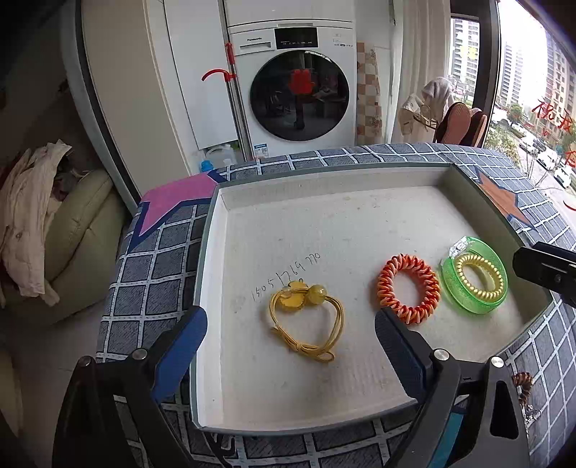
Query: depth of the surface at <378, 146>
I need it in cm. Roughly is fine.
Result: About 31 cm from the camera.
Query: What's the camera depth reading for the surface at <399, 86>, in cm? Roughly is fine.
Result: Close to 81 cm.
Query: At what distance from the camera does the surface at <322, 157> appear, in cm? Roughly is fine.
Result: 29 cm.
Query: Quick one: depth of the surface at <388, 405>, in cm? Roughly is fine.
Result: The depth is 10 cm.
